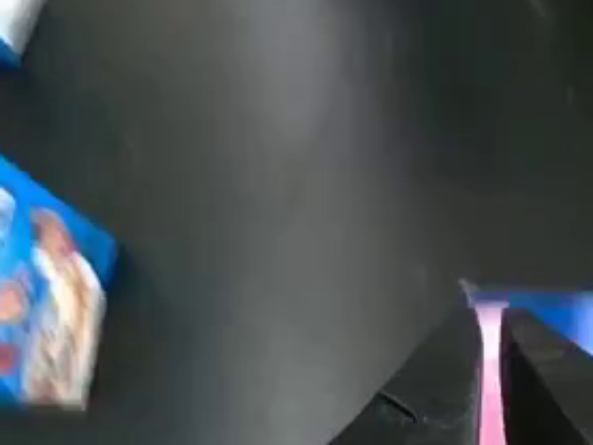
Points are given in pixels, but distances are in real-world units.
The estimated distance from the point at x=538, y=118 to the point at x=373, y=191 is 8.4 centimetres.
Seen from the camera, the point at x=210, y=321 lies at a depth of 30.2 centimetres.
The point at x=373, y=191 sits 31.1 centimetres from the camera.
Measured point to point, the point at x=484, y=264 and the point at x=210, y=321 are 11.7 centimetres apart.
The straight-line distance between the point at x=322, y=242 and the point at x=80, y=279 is 9.5 centimetres.
